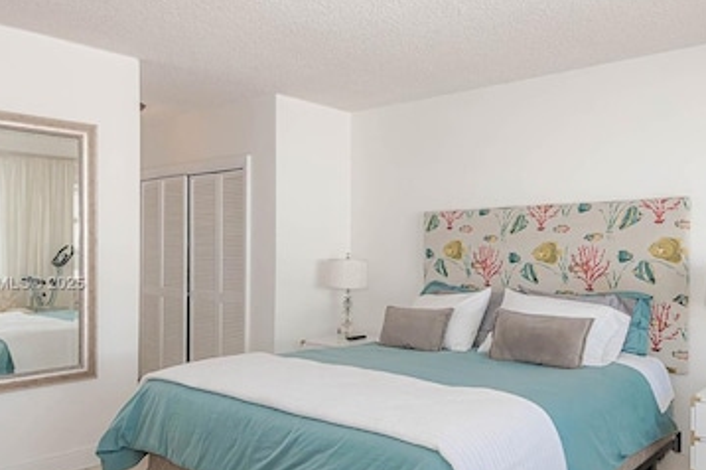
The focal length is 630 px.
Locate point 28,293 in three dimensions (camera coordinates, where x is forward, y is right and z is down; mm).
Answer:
(3745, -1716, 334)

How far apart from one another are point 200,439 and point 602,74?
2983 mm

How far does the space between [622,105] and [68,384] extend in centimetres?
360

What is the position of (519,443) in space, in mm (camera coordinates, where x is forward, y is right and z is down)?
(2052, 574, 719)

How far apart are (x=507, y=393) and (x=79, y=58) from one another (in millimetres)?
3081

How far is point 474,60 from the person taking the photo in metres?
3.77

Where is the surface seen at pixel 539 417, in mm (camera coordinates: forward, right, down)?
(2183, 685, 672)

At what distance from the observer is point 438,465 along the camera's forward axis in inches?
73.3

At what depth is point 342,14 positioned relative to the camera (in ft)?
10.5

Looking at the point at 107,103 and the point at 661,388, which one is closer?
the point at 661,388

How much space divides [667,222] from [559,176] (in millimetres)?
788

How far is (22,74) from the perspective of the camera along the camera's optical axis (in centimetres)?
376

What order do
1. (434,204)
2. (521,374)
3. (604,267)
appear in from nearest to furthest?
1. (521,374)
2. (604,267)
3. (434,204)

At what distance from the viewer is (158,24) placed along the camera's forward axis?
3.49 m

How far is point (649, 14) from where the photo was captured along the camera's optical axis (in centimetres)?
290

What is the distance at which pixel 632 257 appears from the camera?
3451 mm

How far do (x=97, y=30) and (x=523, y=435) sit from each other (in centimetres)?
301

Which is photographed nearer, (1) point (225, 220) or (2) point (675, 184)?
(2) point (675, 184)

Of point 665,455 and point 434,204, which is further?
point 434,204

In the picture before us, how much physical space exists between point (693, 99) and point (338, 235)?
2861 millimetres

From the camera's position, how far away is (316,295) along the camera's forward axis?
5.02 m

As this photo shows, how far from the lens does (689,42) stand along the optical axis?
10.6 ft

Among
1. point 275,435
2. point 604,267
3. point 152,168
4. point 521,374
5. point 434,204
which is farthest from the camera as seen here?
point 152,168
